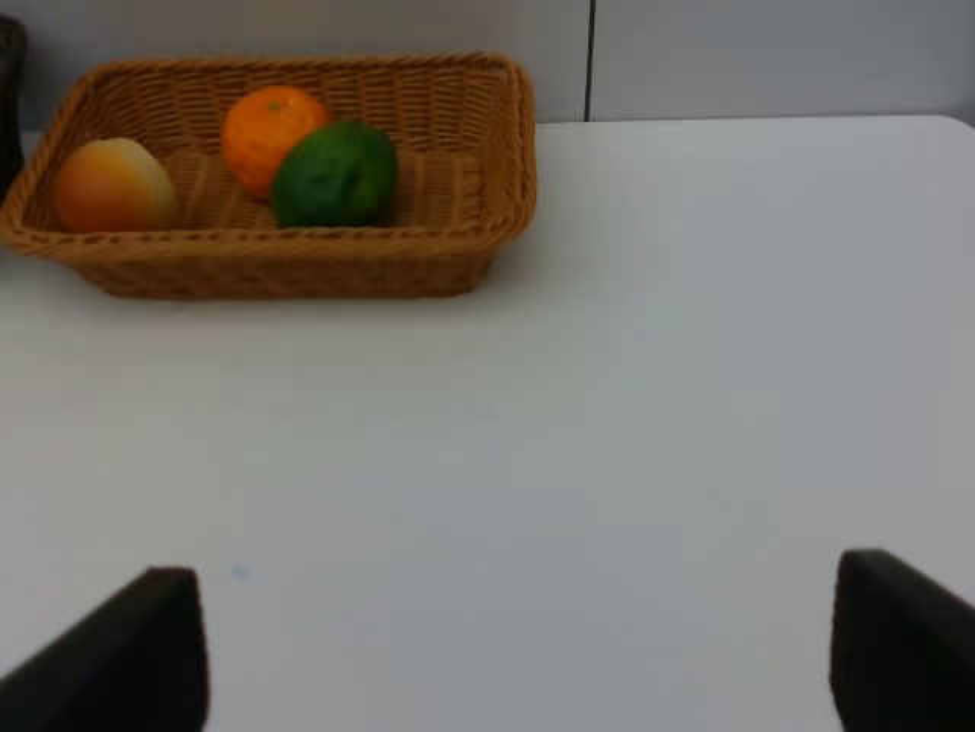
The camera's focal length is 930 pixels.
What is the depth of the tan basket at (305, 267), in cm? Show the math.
Real size: about 29.9 cm
Opposite edges: (15, 182), (537, 174)
Size in pixels = sqrt((537 - 15)^2 + (182 - 174)^2) = 522 px
Depth = focal length * real size / size in pixels = 930 * 29.9 / 522 = 53.3 cm
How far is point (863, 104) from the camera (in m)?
0.669
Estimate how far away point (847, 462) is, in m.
0.461
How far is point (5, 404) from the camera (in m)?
0.506
